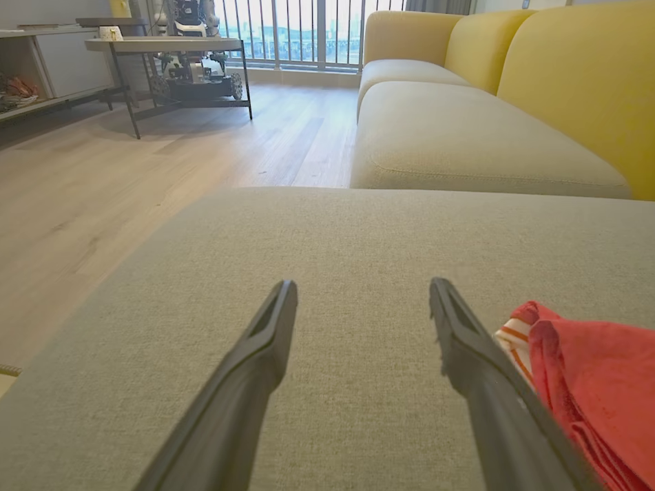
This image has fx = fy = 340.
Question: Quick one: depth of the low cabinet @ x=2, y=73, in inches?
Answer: 73.4in

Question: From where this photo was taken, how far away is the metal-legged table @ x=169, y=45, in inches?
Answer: 68.3in

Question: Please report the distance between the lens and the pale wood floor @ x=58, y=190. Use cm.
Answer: 135.1cm

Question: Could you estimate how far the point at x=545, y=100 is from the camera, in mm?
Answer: 1005mm

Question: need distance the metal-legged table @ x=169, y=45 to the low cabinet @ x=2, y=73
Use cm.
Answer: 98.0cm

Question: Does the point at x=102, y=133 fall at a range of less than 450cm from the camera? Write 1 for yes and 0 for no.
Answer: 1

